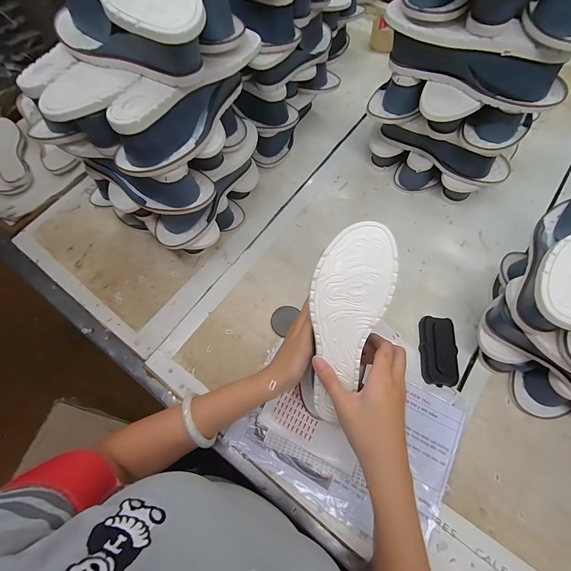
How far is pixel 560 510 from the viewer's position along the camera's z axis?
0.39 metres

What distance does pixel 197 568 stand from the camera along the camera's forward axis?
20.1cm

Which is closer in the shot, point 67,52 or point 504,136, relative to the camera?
point 67,52

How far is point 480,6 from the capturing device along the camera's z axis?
381 millimetres

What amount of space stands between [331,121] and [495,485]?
2.514 feet

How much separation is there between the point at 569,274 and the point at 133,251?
2.168 ft

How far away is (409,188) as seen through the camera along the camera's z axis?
63.9 cm

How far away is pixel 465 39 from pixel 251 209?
407 millimetres

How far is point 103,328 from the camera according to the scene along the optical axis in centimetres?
53.2

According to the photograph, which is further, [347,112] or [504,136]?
[347,112]

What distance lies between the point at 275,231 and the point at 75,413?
66.0 centimetres

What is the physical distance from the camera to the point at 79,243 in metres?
0.60

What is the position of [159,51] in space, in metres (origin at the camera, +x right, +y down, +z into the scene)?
(-0.134, -0.246, 0.318)

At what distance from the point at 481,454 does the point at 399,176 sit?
1.710ft

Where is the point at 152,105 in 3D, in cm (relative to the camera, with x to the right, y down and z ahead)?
(-15.4, -20.5, 34.3)

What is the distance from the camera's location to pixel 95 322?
0.54 m

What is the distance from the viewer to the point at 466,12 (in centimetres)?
39.1

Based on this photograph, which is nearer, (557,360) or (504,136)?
(557,360)

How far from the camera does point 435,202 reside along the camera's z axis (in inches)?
24.57

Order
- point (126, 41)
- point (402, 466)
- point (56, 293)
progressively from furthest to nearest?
point (56, 293), point (126, 41), point (402, 466)

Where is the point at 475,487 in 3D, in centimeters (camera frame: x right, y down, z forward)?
(25.9, 27.5, 40.2)

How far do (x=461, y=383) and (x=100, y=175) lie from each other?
66.9 centimetres

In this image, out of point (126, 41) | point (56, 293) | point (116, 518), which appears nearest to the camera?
point (116, 518)
